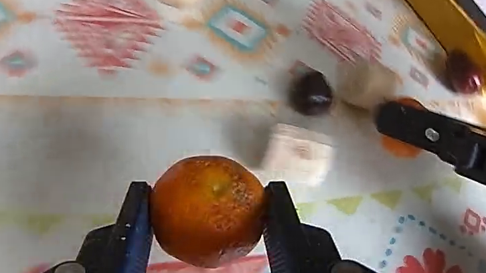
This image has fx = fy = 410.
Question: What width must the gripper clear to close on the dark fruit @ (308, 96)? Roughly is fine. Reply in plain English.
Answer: About 3 cm, judging by the image.

